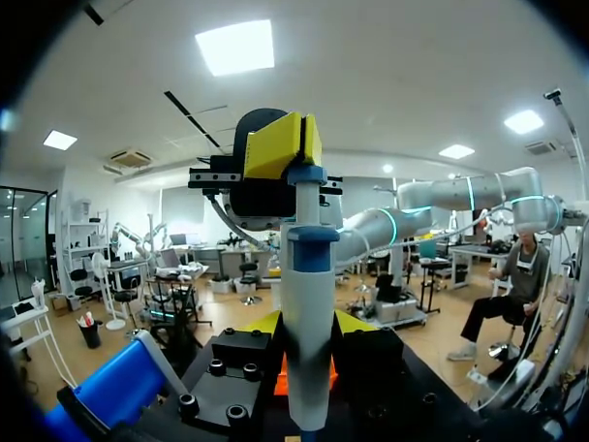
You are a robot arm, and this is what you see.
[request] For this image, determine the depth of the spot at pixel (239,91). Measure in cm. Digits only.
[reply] 186.0
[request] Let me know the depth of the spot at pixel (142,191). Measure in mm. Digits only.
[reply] 4812
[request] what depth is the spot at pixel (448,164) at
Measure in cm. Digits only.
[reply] 377.9
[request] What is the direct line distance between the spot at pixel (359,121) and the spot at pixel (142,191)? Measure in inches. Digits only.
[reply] 229.7
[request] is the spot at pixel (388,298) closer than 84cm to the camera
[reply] No.
